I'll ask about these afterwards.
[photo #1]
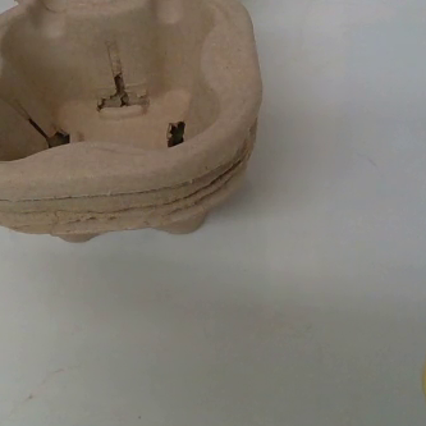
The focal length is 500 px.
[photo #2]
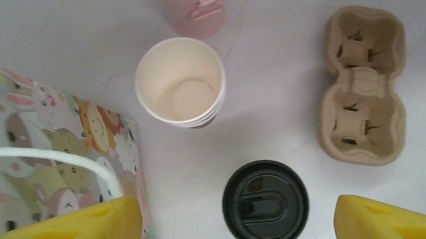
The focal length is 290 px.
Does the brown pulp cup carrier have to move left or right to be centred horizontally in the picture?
Left.
